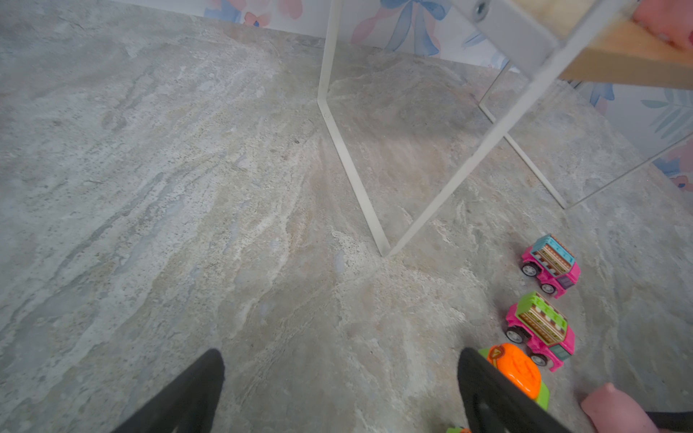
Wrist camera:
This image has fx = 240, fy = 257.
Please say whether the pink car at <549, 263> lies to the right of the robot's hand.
Yes.
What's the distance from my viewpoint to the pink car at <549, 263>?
23 centimetres.
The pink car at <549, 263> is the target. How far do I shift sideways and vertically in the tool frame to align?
Right 20 centimetres; down 5 centimetres.
